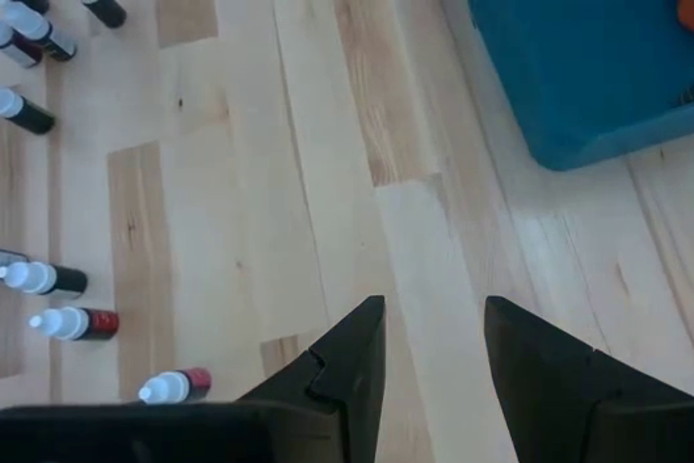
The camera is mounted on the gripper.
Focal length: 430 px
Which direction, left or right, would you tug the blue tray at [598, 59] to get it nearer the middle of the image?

Left

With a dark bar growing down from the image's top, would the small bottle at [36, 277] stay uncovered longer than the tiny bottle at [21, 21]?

Yes

